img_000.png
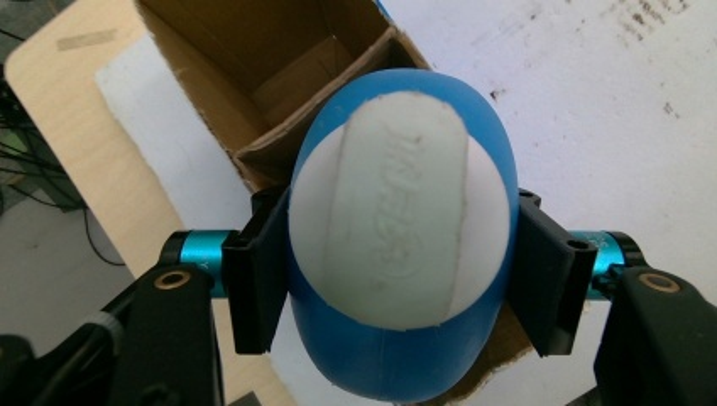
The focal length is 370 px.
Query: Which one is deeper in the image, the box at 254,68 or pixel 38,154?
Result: Pixel 38,154
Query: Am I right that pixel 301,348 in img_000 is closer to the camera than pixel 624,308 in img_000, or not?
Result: Nope
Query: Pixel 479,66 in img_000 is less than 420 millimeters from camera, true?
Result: Yep
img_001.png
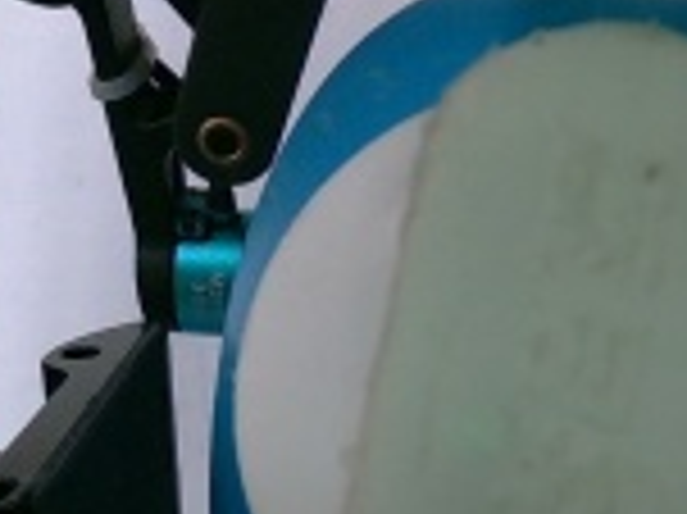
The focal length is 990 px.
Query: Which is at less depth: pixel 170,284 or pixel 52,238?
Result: Pixel 170,284
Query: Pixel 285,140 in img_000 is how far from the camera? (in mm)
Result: 168 millimeters
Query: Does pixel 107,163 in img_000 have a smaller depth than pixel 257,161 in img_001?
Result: Nope
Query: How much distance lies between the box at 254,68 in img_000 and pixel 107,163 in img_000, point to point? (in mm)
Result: 187 millimeters
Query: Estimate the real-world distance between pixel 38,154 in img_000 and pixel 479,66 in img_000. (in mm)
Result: 1198 millimeters
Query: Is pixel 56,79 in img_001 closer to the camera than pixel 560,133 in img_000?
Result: Nope
